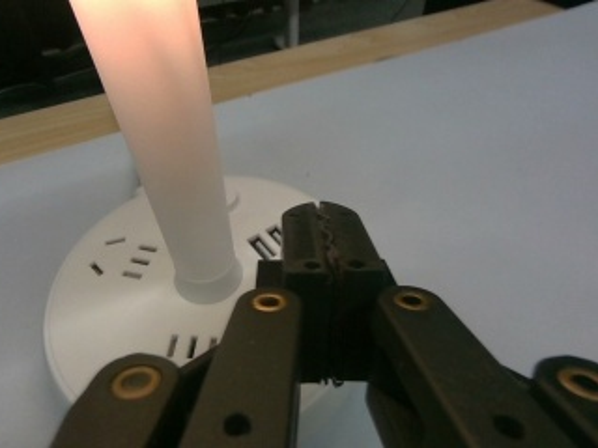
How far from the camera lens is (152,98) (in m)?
0.08

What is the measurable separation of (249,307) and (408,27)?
1.378 feet

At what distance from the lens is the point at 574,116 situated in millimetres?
276

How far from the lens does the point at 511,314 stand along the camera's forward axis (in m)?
0.17

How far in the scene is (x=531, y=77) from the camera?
31.3cm

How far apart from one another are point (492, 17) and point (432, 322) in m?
0.46

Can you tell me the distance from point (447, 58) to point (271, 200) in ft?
0.79

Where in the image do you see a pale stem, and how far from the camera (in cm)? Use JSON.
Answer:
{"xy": [163, 140], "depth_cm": 9.3}

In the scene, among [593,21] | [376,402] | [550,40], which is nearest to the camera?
[376,402]

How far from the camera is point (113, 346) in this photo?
127 mm

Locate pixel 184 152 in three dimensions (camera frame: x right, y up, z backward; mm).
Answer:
(-28, 17, -97)

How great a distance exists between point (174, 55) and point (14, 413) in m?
0.14

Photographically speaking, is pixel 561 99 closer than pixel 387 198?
No

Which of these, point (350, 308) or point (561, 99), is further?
point (561, 99)

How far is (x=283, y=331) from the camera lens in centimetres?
6.3

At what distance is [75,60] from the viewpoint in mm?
1446

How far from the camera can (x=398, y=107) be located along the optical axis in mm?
282

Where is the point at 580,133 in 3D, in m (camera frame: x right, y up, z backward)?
(0.176, 0.057, -0.263)
